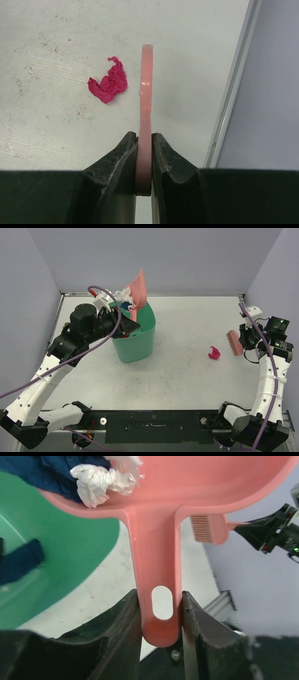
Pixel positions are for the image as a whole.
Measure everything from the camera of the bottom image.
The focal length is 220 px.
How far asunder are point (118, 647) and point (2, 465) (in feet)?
0.30

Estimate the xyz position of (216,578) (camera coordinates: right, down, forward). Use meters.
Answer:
(0.278, 0.046, 0.883)

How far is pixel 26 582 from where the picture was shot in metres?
0.42

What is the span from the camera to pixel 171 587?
4.78 inches

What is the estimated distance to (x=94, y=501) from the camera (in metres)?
0.11

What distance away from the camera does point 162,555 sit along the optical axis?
0.12 m

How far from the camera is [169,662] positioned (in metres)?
0.60

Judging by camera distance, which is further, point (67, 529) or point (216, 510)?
point (67, 529)

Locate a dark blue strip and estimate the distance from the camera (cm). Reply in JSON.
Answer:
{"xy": [7, 564], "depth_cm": 41.0}

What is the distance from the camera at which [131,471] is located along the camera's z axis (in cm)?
11.1

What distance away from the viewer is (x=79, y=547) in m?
0.30

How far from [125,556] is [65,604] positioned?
0.629ft

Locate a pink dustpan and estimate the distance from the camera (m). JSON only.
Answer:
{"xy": [207, 481], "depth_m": 0.116}

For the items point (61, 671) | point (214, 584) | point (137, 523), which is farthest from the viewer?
point (214, 584)

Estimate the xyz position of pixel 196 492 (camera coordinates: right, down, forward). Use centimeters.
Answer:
(2.6, -4.2, 11.8)

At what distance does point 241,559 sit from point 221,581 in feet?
0.43

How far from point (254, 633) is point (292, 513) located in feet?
1.91

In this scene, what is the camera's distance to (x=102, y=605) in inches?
20.19
